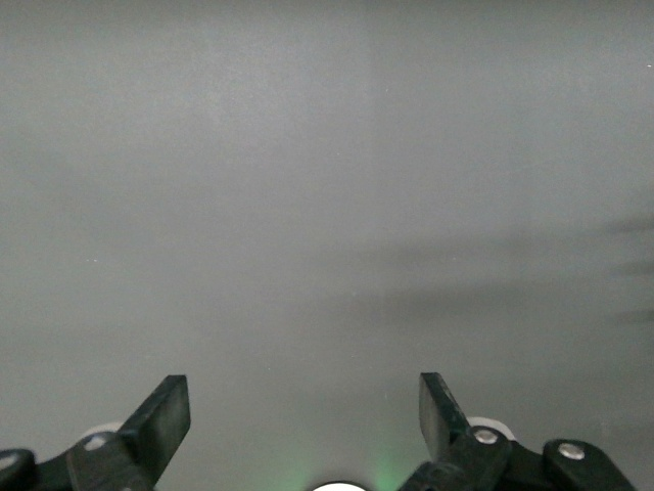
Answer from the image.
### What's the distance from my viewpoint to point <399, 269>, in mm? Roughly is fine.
About 585 millimetres

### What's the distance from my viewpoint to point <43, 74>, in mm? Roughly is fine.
About 523 millimetres

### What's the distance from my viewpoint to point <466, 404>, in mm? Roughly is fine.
About 636 millimetres

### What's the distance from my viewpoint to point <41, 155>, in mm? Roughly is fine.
About 549 millimetres

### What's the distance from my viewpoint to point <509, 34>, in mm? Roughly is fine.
About 509 millimetres

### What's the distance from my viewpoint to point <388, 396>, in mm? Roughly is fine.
About 634 millimetres

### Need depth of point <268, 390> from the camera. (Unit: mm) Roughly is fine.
About 633 millimetres

